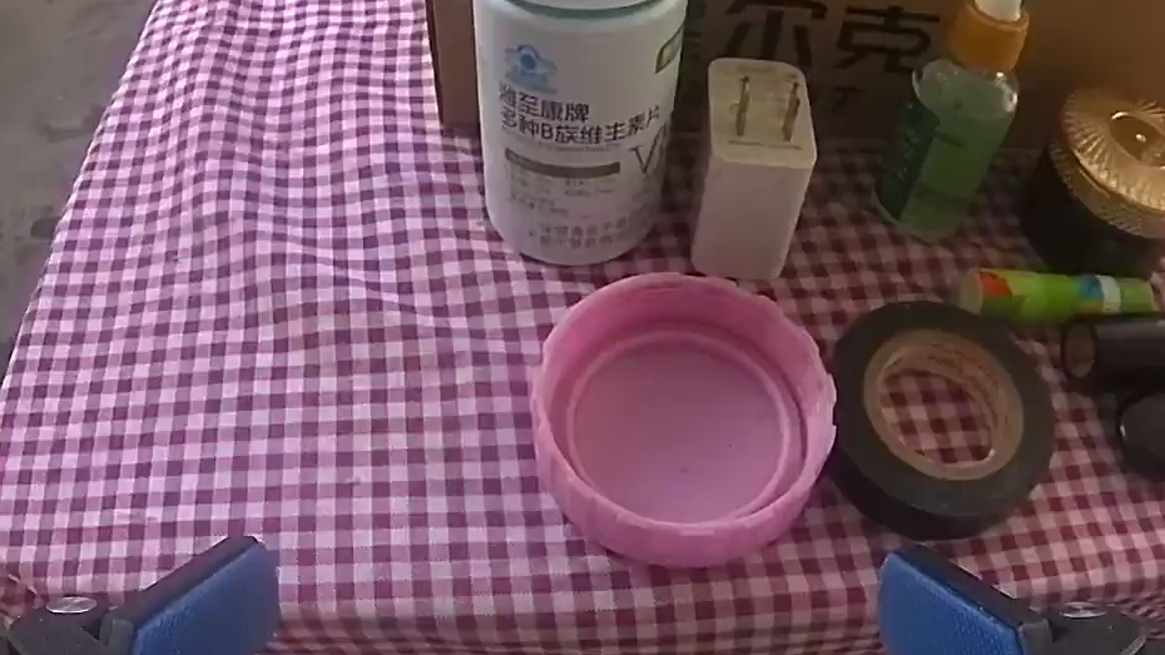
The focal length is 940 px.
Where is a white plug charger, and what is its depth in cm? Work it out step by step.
Pixel: (757, 169)
Opposite edges: (704, 166), (810, 176)
Span in pixels = √((810 − 704)² + (176 − 166)²) = 106 px
Actual span ≈ 2.7 cm
Depth = focal length × actual span / span in pixels = 940 × 2.7 / 106 = 23.9 cm
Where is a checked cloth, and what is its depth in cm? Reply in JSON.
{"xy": [274, 282], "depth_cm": 25.5}
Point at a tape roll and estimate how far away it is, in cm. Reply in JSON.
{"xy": [945, 432], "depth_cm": 23.5}
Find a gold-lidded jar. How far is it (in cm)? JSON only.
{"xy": [1126, 188], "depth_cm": 23.6}
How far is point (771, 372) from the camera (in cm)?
23.6
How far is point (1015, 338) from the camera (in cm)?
25.4
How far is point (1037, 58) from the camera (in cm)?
26.4
